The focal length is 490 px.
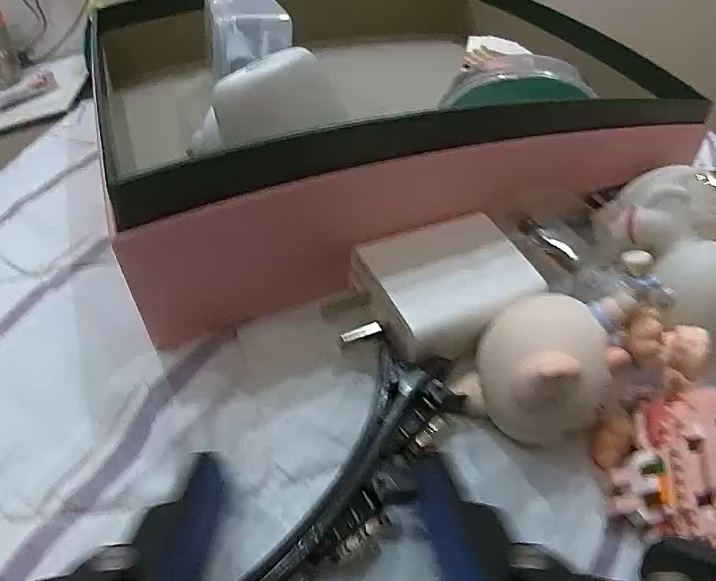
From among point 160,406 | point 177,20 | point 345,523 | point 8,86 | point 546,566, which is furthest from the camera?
point 8,86

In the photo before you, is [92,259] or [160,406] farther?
[92,259]

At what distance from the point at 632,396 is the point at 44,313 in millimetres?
187

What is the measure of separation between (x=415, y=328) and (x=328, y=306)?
0.032 metres

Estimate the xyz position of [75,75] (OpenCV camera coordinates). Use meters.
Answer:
(-0.679, -0.556, 0.974)

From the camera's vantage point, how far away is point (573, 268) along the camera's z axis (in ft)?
0.528

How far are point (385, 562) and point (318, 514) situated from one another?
20 millimetres

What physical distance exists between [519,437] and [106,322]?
12.8cm

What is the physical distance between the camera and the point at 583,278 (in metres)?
0.151

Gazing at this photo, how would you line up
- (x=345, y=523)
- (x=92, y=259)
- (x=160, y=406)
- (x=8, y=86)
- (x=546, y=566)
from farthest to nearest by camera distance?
1. (x=8, y=86)
2. (x=92, y=259)
3. (x=160, y=406)
4. (x=345, y=523)
5. (x=546, y=566)

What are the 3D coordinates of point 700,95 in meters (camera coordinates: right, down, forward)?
(0.184, -0.108, 0.197)

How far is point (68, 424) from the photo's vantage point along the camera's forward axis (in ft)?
0.372

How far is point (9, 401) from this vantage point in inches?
4.55

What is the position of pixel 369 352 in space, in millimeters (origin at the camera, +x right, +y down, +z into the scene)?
(3, 18, 140)

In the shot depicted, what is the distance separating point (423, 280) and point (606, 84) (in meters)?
0.219

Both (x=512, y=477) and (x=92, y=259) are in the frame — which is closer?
(x=512, y=477)

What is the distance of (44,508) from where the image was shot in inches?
3.77

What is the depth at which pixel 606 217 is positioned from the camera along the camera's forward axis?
0.168 metres

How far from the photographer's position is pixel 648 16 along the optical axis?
1.352 meters

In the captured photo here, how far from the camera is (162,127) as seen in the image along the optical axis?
8.73 inches

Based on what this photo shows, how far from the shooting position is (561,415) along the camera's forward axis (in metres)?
0.108

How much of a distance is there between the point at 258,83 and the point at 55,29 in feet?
4.407

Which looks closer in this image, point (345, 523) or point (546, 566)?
point (546, 566)
